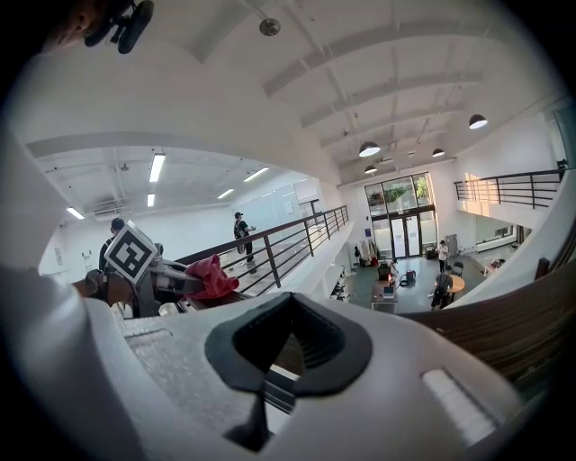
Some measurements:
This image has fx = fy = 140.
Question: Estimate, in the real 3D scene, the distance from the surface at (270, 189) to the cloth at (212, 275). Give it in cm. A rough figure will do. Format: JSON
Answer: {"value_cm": 568}

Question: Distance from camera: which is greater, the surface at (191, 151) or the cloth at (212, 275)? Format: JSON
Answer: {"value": "surface at (191, 151)"}

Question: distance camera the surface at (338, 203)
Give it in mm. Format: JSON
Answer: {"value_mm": 6311}

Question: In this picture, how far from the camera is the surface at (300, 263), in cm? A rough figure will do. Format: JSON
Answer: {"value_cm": 267}

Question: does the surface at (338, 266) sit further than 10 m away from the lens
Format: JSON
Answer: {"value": false}

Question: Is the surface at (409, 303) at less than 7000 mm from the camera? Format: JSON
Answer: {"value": true}

